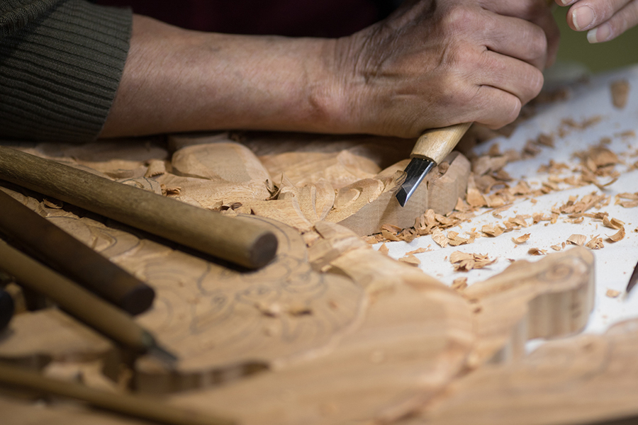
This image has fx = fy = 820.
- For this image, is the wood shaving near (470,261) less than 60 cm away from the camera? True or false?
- true
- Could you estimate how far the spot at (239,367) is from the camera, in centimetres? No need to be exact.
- 30 cm
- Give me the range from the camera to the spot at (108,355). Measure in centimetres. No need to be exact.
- 30 cm
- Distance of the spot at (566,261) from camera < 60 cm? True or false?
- true
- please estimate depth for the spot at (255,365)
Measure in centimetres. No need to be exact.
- 30 cm
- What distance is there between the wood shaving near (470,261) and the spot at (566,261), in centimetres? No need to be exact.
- 5 cm
